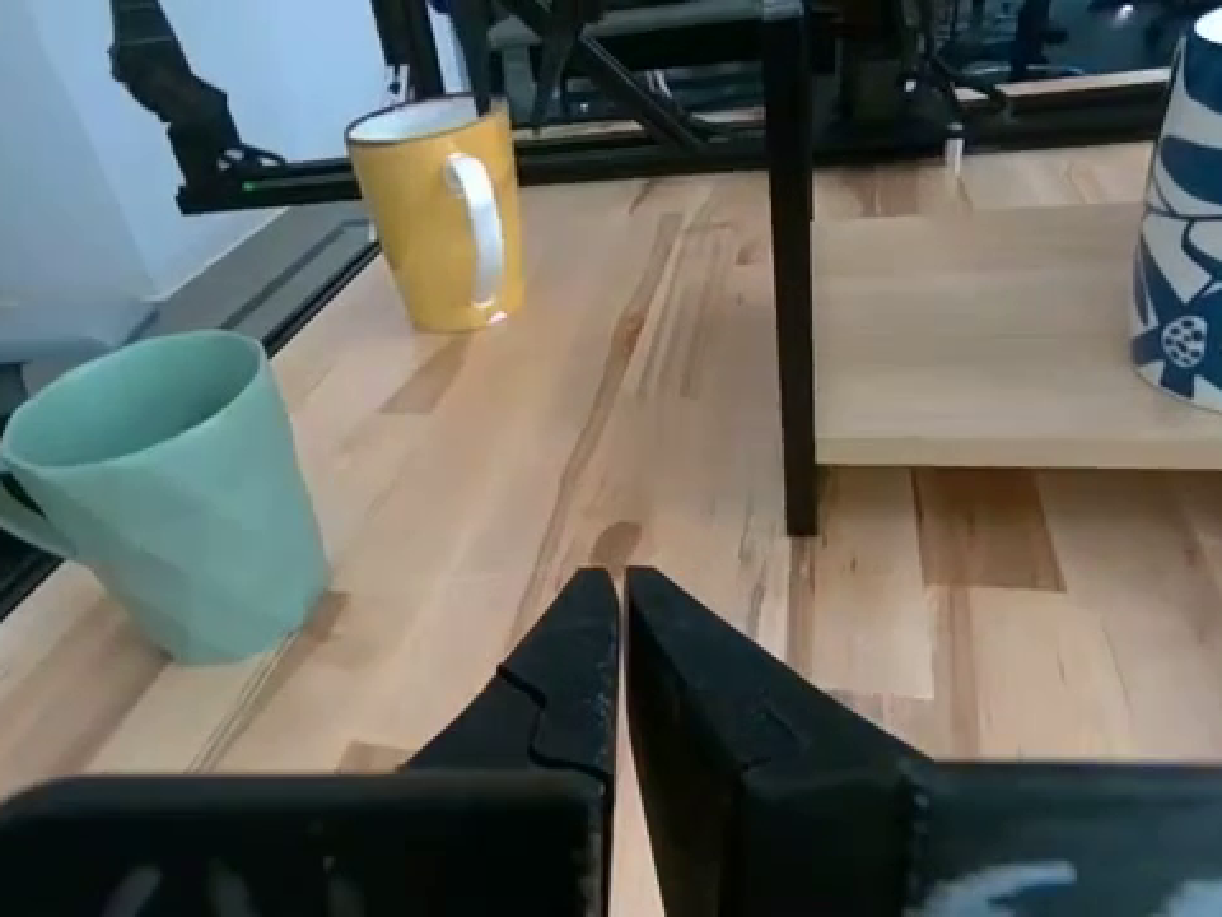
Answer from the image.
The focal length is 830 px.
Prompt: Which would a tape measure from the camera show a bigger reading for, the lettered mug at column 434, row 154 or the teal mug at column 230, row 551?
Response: the lettered mug

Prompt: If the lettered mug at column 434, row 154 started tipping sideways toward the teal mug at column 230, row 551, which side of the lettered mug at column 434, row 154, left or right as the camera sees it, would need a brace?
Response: left

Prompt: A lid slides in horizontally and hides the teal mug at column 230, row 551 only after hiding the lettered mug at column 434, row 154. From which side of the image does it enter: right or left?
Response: right

